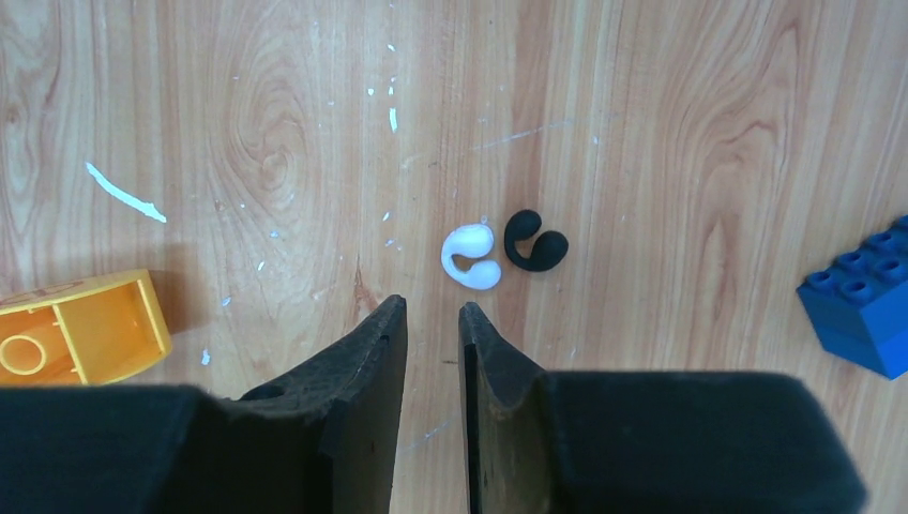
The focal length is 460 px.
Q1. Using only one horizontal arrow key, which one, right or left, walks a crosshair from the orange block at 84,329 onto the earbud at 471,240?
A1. Right.

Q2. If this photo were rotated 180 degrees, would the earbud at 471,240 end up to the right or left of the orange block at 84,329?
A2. Left.

